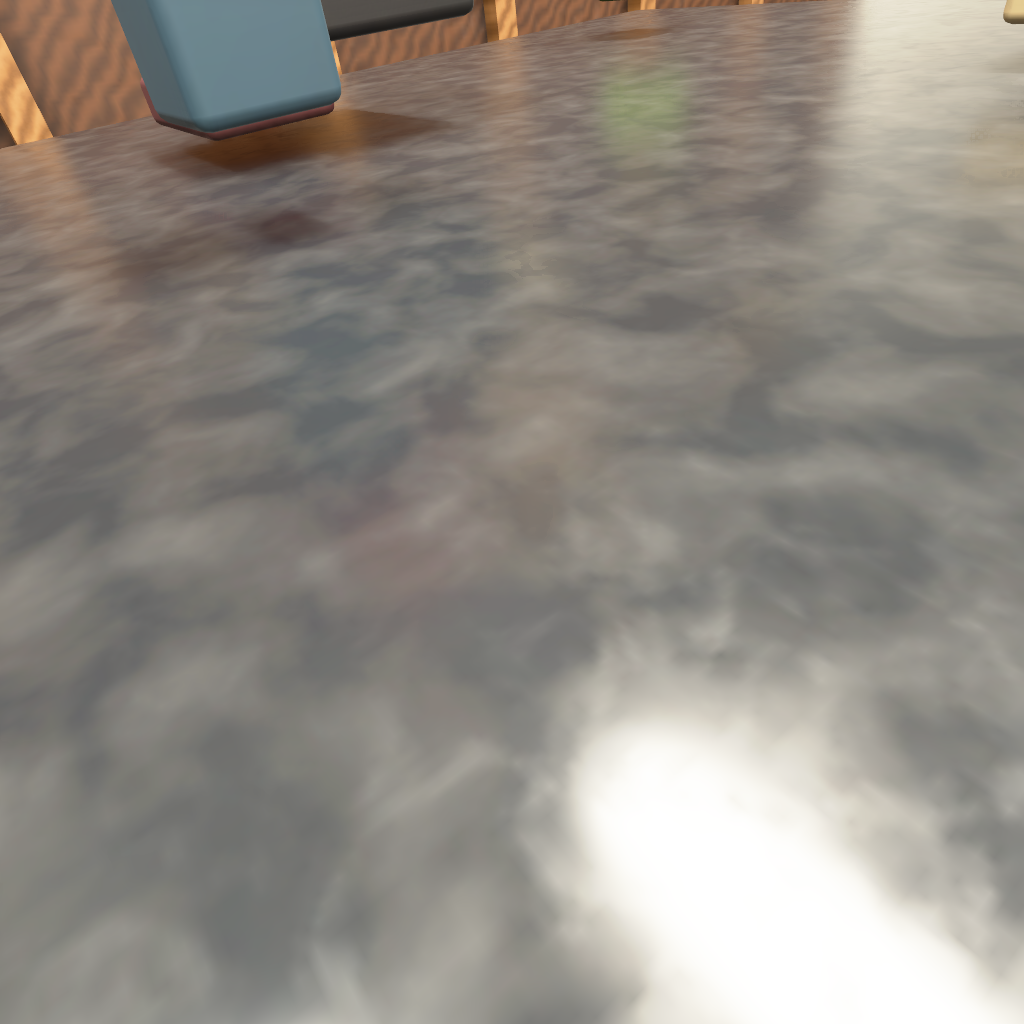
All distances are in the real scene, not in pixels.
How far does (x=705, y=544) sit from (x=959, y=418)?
0.356 feet

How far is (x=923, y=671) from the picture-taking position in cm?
15.1

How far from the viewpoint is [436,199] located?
0.504 m

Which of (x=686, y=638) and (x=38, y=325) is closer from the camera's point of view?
(x=686, y=638)

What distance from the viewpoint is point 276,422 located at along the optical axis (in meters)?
0.272

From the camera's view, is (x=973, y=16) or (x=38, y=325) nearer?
(x=38, y=325)

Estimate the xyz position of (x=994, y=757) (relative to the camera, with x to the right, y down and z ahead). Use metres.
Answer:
(0.099, 0.051, 0.134)

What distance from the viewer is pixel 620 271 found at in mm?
353

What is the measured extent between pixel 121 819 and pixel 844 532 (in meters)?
0.198

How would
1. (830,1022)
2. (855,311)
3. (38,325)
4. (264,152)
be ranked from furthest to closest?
(264,152) → (38,325) → (855,311) → (830,1022)

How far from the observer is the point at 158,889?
134 mm

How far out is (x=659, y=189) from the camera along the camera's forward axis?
0.457 m

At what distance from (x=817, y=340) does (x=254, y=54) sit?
1.183 ft

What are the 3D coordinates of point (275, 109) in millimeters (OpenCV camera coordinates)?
(-147, -250, 405)

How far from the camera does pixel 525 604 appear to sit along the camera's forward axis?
181mm

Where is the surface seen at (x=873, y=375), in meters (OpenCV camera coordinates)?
(0.137, -0.052, 0.247)

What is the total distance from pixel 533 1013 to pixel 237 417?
0.243 metres

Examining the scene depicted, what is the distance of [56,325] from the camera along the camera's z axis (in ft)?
1.279

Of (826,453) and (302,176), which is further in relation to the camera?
(302,176)

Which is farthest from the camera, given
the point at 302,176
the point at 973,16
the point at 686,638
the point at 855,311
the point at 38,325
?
the point at 973,16

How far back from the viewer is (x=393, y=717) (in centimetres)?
15.8

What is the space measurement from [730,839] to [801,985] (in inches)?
0.97

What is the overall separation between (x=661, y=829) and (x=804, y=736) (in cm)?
3.9
